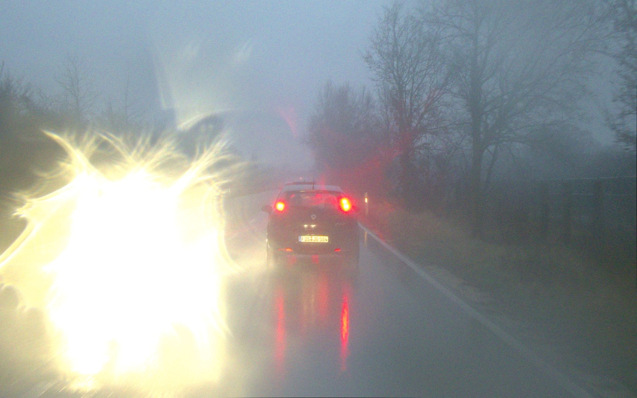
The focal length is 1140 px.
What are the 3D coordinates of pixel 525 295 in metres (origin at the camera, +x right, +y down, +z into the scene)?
(2.87, 1.37, 15.58)

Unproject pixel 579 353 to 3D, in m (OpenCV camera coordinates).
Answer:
(2.43, 1.46, 10.52)

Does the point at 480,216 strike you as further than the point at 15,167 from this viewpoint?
No

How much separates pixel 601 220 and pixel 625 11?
18.4ft

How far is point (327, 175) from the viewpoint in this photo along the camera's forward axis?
19.4 metres

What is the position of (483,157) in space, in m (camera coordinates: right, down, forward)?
(5.10, -1.13, 34.62)

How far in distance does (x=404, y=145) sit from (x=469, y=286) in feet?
140

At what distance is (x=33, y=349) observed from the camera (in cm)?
1018

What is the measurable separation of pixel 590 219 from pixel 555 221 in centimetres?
741

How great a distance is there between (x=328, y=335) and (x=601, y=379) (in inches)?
414

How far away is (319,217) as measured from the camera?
19.3 meters

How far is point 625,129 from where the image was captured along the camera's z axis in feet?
66.6

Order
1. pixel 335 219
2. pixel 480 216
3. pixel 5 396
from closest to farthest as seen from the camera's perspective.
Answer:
pixel 5 396, pixel 335 219, pixel 480 216

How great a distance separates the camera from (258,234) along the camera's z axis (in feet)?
63.1

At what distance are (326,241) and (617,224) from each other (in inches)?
230

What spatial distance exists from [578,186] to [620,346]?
61.4 feet

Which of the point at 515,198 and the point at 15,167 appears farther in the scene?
the point at 15,167

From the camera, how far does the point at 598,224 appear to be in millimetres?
24447

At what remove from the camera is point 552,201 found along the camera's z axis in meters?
32.2

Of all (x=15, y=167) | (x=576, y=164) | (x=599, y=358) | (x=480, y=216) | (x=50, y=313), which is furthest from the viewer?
(x=15, y=167)

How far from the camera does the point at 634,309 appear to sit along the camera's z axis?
1290 centimetres

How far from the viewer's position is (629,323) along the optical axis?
1228 centimetres

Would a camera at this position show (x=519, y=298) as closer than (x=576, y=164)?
Yes
